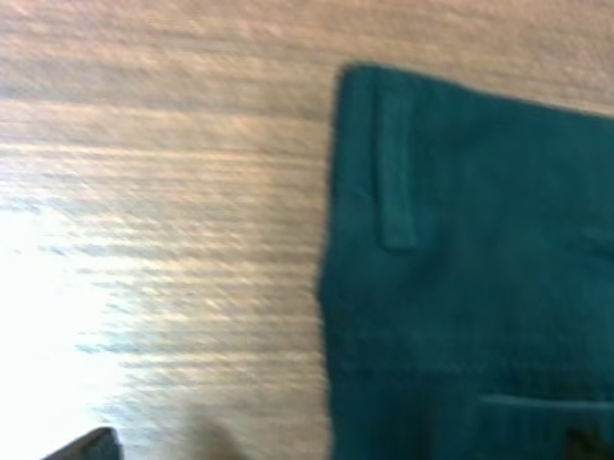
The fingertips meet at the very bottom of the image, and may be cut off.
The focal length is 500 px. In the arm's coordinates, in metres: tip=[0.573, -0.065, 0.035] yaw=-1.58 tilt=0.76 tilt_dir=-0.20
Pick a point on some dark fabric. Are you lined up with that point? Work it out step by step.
Dark fabric: pixel (577, 282)
Spot straight below the gripper: (313, 445)
Gap right in the picture ≈ 0.086 m
Gap up in the picture ≈ 0.051 m
Picture right, in the arm's axes = (cos(yaw), sin(yaw)) = (cos(-1.58), sin(-1.58)) = (-0.009, -1.000)
Picture up, in the arm's axes = (-sin(yaw), cos(yaw)) = (1.000, -0.009)
Move = gap right × picture right + gap up × picture up = 0.086 × (-0.009, -1.000) + 0.051 × (1.000, -0.009) = (0.050, -0.086) m
Goal = tip + move = (0.573, -0.065) + (0.050, -0.086) = (0.623, -0.151) m
Length of the move = √(0.050² + (-0.086)²) = 0.099 m
Lined up (within 0.02 m)? 0.099 ≥ 0.02, so no
